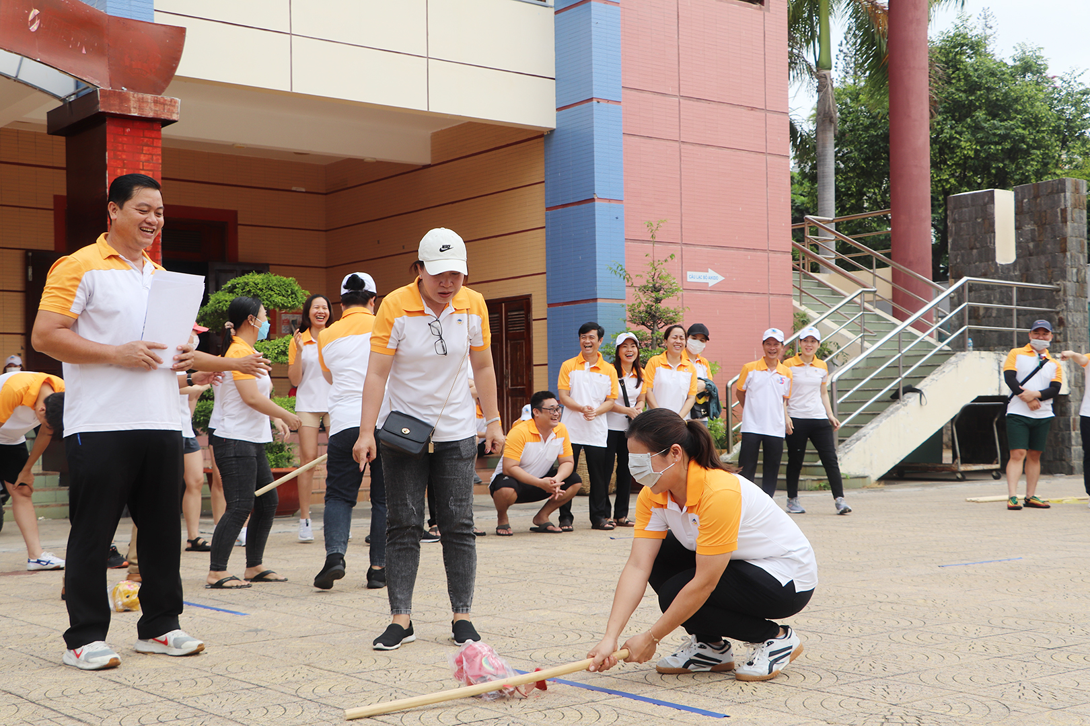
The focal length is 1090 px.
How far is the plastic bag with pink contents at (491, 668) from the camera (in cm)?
378.1
